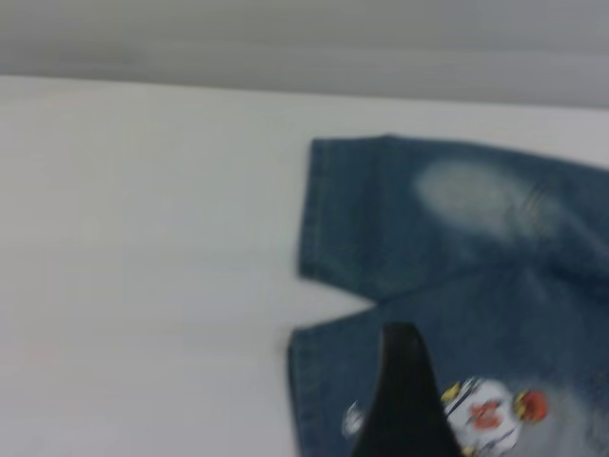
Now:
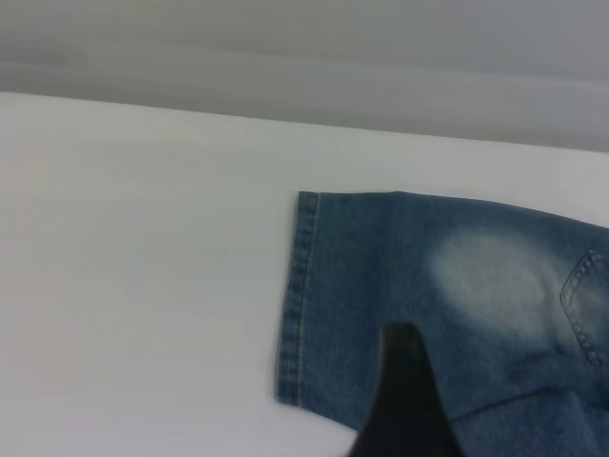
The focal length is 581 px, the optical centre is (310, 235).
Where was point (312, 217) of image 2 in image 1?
[323, 156]
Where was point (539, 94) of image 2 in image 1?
[504, 64]
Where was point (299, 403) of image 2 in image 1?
[316, 276]
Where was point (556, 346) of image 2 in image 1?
[516, 239]
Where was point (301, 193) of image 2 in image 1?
[314, 140]
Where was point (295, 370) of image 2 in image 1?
[313, 256]
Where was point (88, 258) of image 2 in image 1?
[157, 184]
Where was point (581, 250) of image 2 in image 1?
[539, 174]
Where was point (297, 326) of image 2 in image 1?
[314, 228]
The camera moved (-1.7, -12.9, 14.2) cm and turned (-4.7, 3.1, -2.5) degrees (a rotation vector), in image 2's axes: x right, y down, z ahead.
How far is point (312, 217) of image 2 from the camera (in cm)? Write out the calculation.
Match in image 1: (323, 156)
Lens distortion: small
Corrected for the turn = (323, 156) rotated by (4.7, -3.1, 2.5) degrees = (296, 107)
Shift in y = 107 − 217 = -110 px
Pixels from centre = 107 − 235 = -128 px
Depth = (focal length × move down − pixels from centre × move ahead) ÷ shift = (581 × (-12.9) − (-128) × 14.2) ÷ (-110) = (-7494.9 − (-1817.6)) ÷ (-110) = -5677.3 ÷ (-110) = 51.6 cm
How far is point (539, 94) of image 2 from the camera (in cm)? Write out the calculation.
Match in image 1: (504, 64)
Lens distortion: small
Corrected for the turn = (504, 64) rotated by (4.7, -3.1, 2.5) degrees = (483, 22)
Shift in y = 22 − 94 = -72 px
Pixels from centre = 22 − 235 = -213 px
Depth = (focal length × move down − pixels from centre × move ahead) ÷ shift = (581 × (-12.9) − (-213) × 14.2) ÷ (-72) = (-7494.9 − (-3024.6)) ÷ (-72) = -4470.3 ÷ (-72) = 62.1 cm
